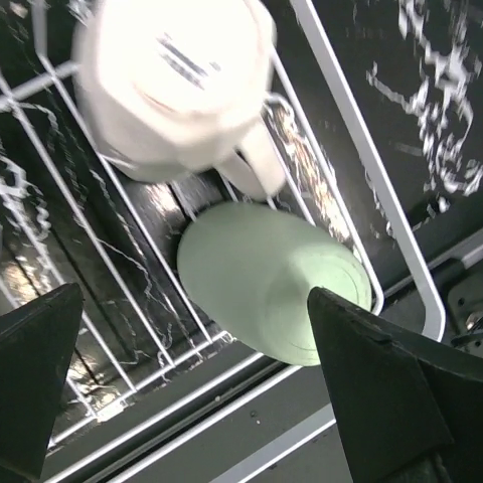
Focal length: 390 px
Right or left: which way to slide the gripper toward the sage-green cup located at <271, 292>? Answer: Right.
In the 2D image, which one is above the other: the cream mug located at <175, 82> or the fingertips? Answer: The cream mug located at <175, 82>.
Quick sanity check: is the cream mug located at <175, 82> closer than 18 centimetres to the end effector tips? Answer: Yes.
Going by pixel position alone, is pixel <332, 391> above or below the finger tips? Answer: Below.
